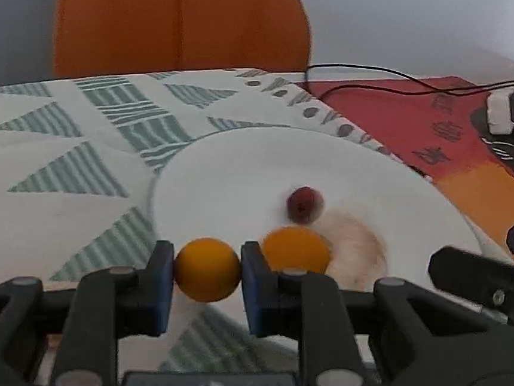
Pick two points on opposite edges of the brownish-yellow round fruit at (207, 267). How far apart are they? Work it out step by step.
Actual size ≈ 2.0 cm
Edges: (207, 237), (207, 302)
Size in pixels = 302 - 237 = 65 px
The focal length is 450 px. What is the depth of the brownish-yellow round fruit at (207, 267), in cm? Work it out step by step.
Depth = focal length × actual size / size in pixels = 450 × 2.0 / 65 = 13.8 cm
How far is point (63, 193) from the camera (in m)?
0.28
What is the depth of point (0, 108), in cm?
36.0
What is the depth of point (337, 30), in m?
1.05
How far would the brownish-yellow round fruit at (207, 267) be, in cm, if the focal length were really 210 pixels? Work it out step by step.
Depth = focal length × actual size / size in pixels = 210 × 2.0 / 65 = 6.5 cm
